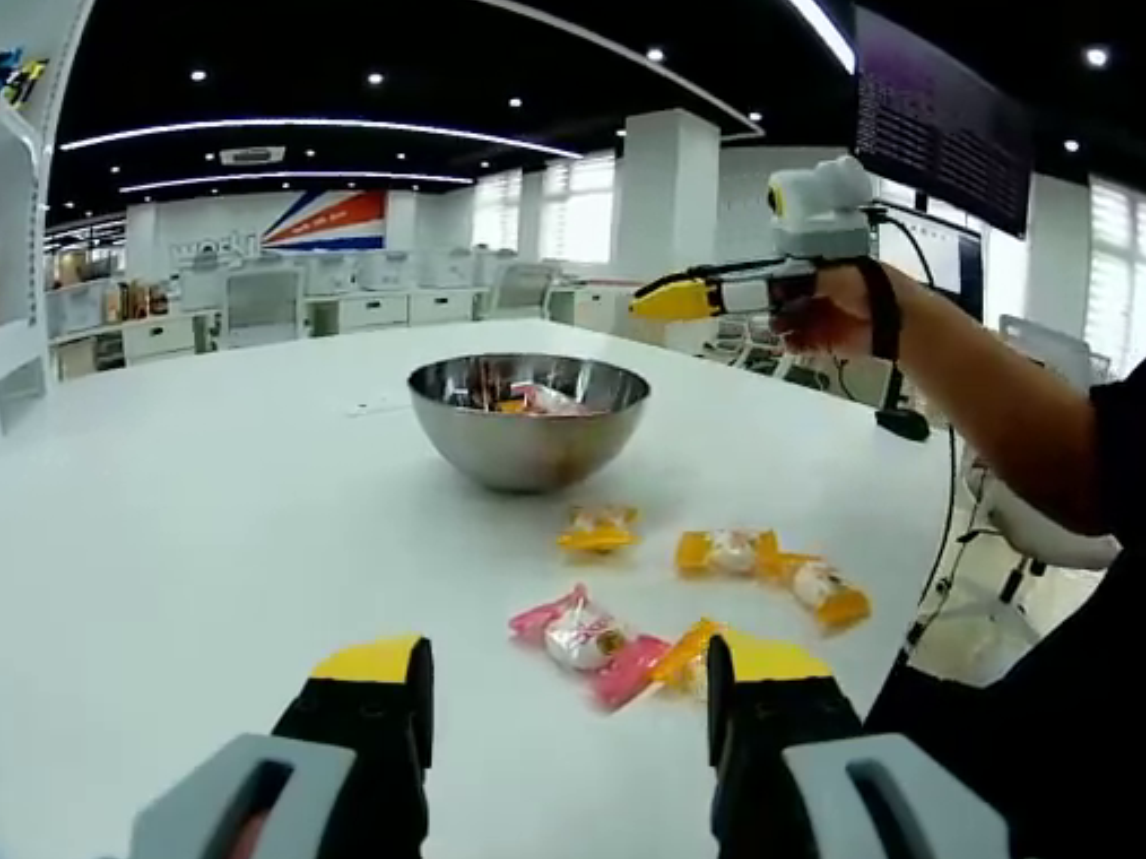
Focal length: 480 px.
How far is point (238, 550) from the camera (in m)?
0.26
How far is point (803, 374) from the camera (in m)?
2.46
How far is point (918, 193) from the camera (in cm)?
77.7
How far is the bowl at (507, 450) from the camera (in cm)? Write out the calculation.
Physical span ≈ 15.5 cm
Opposite edges: (421, 422), (636, 422)
Apparent span = 636 − 421 = 215 px
Depth = focal length × physical span / apparent span = 480 × 15.5 / 215 = 34.6 cm
